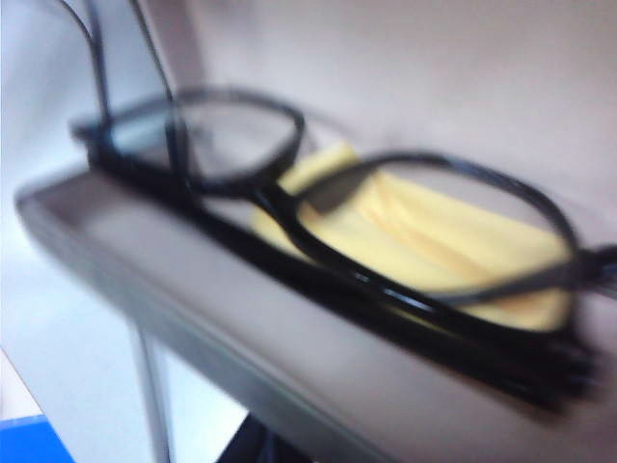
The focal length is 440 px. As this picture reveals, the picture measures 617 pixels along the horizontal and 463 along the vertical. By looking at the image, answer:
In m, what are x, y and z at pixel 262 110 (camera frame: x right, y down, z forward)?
(-0.019, -0.045, 0.163)

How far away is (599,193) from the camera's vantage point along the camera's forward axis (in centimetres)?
10.8

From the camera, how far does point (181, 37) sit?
187mm

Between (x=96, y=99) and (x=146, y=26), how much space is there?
0.042 meters

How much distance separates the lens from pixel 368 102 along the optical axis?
14.4 cm

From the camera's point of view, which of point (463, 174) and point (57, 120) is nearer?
point (463, 174)

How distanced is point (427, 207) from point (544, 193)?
0.030 metres

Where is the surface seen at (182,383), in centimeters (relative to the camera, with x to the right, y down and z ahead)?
(-5.0, 5.8, 16.6)

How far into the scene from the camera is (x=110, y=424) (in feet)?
0.592

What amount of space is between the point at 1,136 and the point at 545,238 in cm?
27.1

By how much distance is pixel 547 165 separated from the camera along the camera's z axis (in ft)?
0.383

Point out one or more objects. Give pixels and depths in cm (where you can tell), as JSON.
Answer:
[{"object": "folded yellow cloth", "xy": [434, 246], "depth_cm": 11.4}, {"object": "glasses", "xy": [337, 251]}, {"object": "temples", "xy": [434, 329]}]

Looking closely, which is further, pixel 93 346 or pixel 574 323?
pixel 93 346

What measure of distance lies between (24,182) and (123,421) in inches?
5.28

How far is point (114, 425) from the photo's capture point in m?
0.180

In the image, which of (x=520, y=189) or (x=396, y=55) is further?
(x=396, y=55)

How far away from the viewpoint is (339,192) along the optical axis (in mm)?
129

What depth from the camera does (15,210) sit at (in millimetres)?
227
